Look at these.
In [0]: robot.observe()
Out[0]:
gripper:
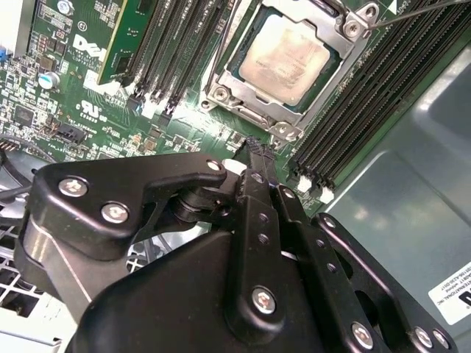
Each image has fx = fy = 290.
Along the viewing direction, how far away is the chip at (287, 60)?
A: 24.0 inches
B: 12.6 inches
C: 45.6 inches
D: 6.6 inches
D: 6.6 inches
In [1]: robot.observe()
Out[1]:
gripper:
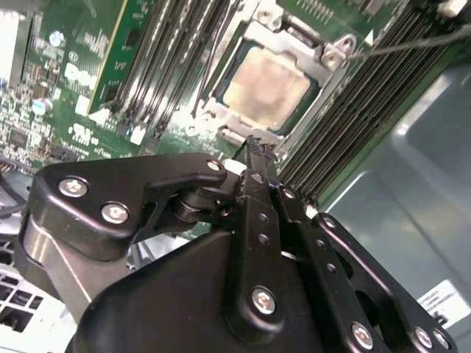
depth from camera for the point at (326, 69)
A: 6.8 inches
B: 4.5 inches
A: 6.8 inches
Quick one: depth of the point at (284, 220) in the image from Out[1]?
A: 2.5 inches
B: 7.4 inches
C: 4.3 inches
C: 4.3 inches
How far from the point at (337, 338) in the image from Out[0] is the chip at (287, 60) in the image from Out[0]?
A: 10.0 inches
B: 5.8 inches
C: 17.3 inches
B: 5.8 inches
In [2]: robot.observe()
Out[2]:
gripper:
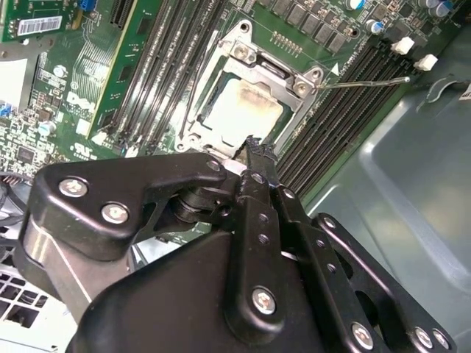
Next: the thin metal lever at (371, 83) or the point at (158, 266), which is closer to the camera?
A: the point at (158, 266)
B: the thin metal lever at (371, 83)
A: the point at (158, 266)
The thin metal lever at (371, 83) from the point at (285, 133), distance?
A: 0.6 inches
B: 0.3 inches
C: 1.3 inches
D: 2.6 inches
D: 2.6 inches
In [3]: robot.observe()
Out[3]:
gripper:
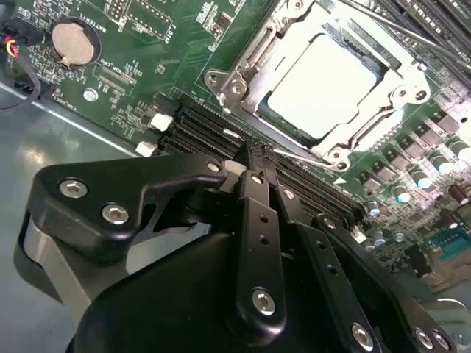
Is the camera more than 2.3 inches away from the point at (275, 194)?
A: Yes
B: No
A: Yes
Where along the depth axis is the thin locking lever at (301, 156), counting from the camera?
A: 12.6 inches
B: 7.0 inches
B: 7.0 inches
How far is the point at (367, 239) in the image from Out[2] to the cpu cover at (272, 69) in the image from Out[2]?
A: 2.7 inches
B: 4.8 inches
B: 4.8 inches
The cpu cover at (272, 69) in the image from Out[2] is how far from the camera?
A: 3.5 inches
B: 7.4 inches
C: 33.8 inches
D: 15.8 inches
B: 7.4 inches
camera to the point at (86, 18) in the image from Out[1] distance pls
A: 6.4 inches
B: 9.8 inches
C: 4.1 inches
A: 6.4 inches
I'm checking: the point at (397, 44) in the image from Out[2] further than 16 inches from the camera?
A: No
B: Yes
A: No
